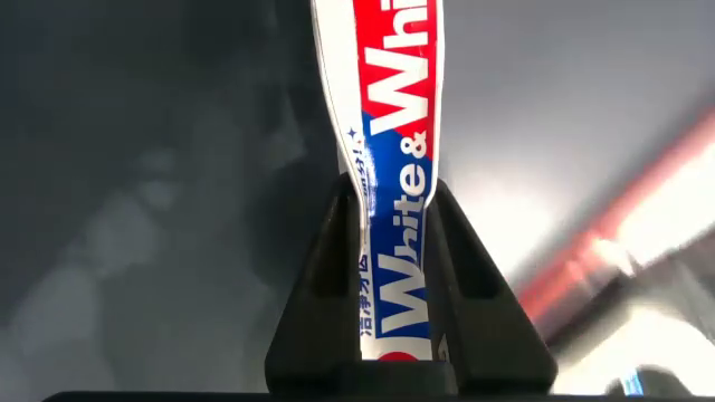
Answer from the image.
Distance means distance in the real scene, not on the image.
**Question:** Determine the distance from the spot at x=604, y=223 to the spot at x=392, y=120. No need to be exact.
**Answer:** The spot at x=604, y=223 and the spot at x=392, y=120 sit about 12 cm from each other.

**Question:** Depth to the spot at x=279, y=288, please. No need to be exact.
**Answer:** The spot at x=279, y=288 sits 18 cm from the camera.

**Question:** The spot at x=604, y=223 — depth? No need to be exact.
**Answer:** The z-distance from the camera to the spot at x=604, y=223 is 16 cm.

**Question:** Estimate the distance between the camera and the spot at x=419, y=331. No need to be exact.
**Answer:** The spot at x=419, y=331 sits 11 cm from the camera.

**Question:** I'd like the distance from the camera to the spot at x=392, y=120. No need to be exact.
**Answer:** The camera's distance to the spot at x=392, y=120 comes out to 10 cm.

